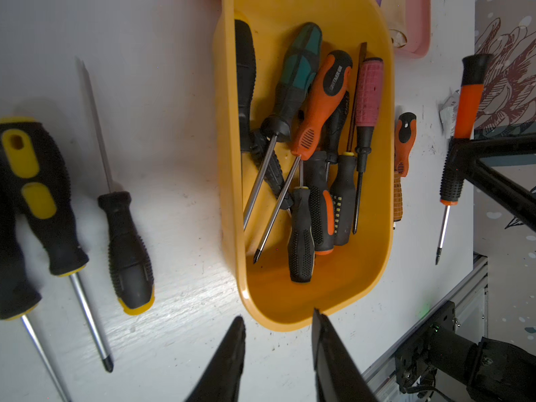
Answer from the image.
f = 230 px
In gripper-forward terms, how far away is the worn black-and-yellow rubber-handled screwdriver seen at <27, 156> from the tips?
4.7 cm
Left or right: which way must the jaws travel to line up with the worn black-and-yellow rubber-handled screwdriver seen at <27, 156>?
Left
